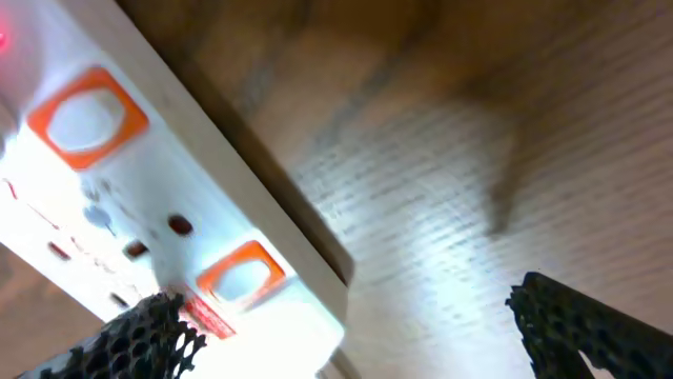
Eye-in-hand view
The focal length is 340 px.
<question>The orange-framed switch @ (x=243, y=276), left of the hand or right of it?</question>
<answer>Left.</answer>
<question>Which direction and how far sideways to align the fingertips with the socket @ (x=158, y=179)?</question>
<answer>Left by 1.7 inches.</answer>
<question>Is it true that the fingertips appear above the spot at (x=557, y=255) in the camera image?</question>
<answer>No.</answer>
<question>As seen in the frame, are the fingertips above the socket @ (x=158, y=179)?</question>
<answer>No.</answer>
